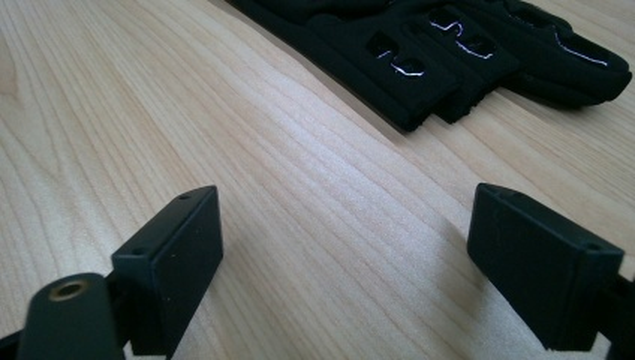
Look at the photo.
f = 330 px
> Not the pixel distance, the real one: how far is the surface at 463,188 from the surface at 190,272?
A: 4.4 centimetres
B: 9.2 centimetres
B: 9.2 centimetres
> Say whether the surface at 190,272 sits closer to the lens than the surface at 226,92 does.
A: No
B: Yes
B: Yes
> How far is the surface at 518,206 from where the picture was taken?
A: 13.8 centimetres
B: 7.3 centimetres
B: 7.3 centimetres
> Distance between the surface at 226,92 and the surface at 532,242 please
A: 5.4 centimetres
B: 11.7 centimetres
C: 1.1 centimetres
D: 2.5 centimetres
B: 11.7 centimetres
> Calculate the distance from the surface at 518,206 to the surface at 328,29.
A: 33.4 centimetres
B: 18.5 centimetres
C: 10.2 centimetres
C: 10.2 centimetres
